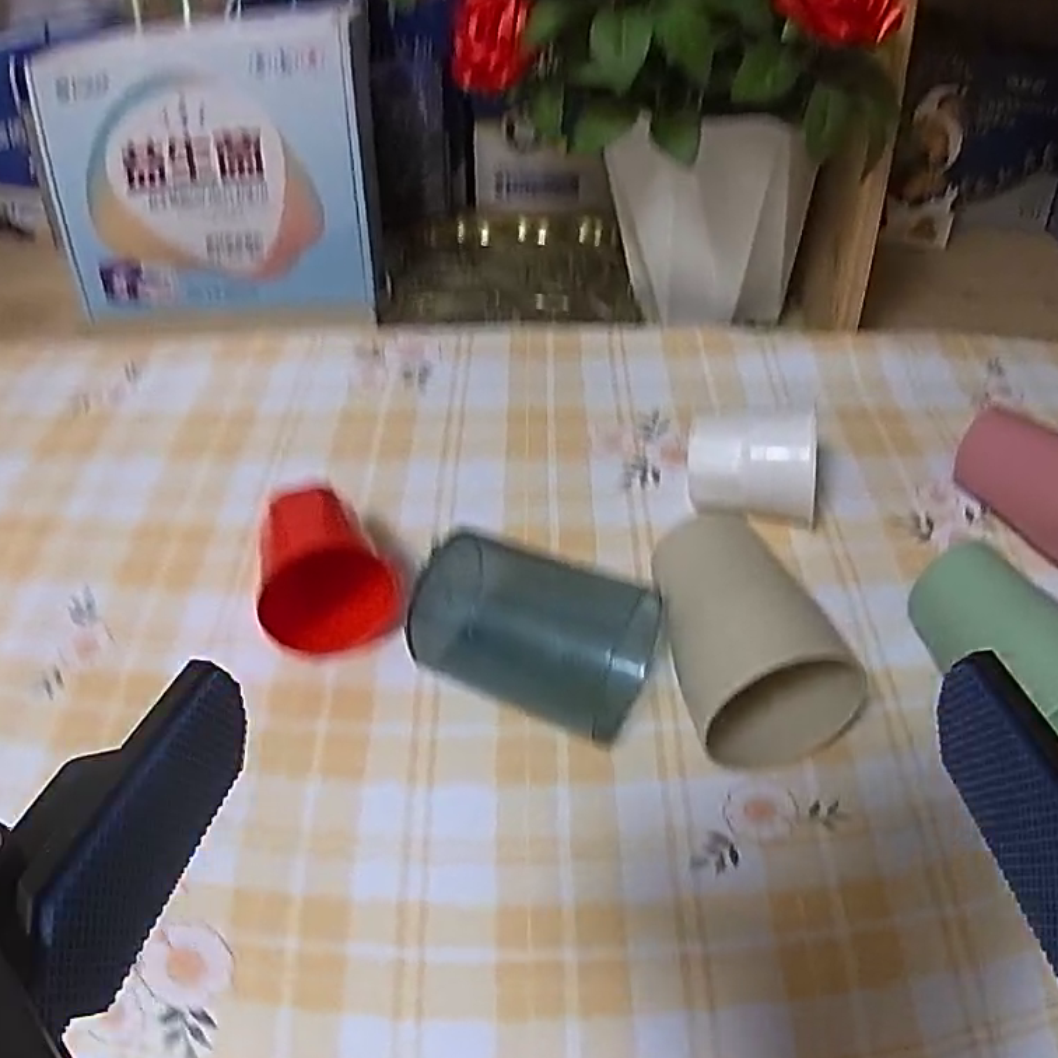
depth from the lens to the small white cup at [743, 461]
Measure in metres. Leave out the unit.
0.43
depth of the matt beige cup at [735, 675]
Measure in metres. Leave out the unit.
0.31
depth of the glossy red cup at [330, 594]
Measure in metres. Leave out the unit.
0.40
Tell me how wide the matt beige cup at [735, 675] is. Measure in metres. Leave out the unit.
0.06
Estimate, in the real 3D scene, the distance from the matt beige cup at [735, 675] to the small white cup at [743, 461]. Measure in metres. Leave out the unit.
0.15
